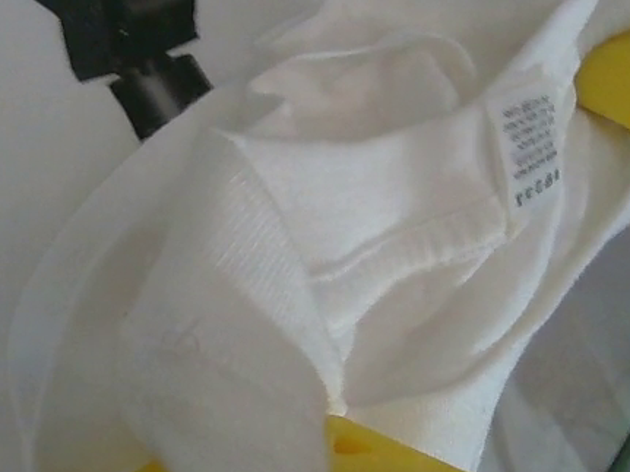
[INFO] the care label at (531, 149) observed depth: 12.5 centimetres
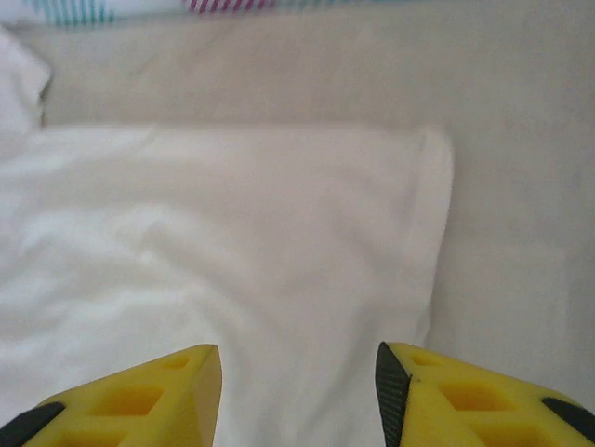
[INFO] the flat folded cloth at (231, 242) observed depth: 28.2 centimetres
